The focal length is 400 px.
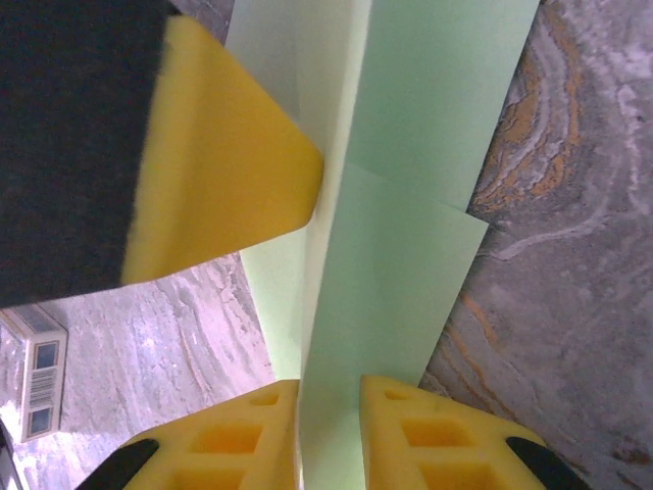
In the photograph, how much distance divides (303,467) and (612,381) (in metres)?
0.07

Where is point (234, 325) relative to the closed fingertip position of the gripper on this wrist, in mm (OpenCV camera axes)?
(-32, -9, 39)

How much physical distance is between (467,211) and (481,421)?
42 mm

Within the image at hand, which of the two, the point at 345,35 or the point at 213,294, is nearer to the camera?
the point at 345,35

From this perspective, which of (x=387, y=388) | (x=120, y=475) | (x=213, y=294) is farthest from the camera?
(x=213, y=294)

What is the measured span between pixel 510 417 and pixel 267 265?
7.4 cm

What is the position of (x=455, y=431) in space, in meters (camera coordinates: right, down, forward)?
(0.023, 0.033, 0.070)

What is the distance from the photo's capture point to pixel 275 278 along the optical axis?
11.8cm

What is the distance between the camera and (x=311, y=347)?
93 mm

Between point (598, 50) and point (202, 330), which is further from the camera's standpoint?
point (202, 330)

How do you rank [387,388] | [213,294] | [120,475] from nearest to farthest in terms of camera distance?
[120,475] → [387,388] → [213,294]

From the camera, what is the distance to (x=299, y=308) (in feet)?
0.37

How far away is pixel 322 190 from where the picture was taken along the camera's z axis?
0.10m

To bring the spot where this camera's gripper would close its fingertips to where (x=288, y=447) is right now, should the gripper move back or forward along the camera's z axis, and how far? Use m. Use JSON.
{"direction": "back", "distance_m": 0.021}

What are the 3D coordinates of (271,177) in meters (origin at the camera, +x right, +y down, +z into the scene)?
(-0.010, -0.012, 0.068)

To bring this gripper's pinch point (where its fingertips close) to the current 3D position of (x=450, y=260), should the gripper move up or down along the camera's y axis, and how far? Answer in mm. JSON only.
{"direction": "up", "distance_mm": 32}

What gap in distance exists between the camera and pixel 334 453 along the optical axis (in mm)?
97

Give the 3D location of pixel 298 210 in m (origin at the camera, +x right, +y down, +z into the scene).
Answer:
(-0.006, -0.007, 0.079)

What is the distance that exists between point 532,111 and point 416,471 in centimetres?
6.9

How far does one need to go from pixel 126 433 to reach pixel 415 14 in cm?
19.4

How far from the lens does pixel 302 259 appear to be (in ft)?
0.36

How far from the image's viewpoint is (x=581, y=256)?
0.244 feet

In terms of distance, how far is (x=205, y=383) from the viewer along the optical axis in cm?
14.1

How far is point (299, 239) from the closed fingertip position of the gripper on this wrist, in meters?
0.04

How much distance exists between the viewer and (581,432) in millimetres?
74

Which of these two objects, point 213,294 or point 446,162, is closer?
point 446,162

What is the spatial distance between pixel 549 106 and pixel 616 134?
0.042 ft
